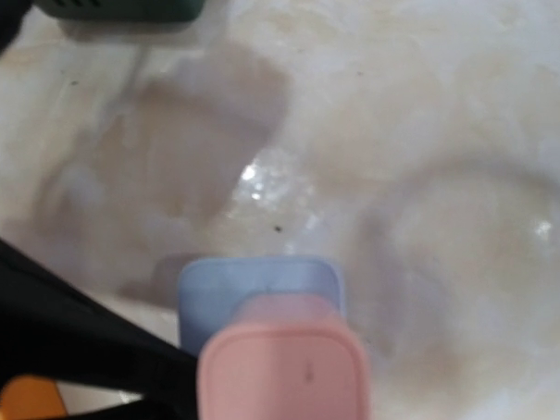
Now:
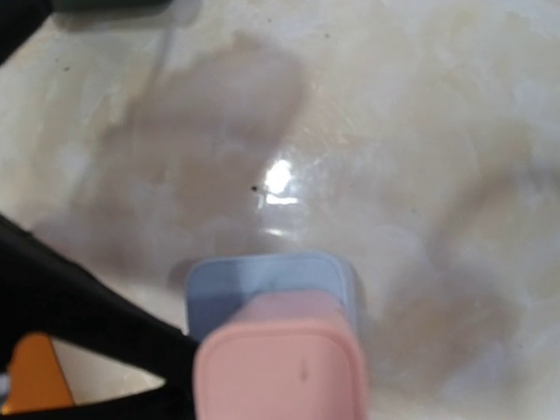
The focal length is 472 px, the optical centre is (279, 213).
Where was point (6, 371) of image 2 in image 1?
on the gripper
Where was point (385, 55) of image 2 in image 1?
[417, 100]
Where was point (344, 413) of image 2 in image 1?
moved
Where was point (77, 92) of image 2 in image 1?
[85, 109]
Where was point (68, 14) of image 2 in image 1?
[76, 22]
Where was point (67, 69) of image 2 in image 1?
[74, 83]
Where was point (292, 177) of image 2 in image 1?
[317, 219]
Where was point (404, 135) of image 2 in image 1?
[432, 183]
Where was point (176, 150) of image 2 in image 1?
[195, 182]
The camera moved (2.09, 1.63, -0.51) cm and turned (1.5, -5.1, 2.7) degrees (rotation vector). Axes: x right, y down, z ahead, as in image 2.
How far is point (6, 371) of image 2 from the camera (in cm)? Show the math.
Match in image 1: it moves with the camera, so can't triangulate
Estimated depth ≈ 6.3 cm
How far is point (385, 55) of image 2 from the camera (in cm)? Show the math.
Match in image 1: (417, 100)
Lens distortion: too large to triangulate
Estimated depth ≈ 14.8 cm
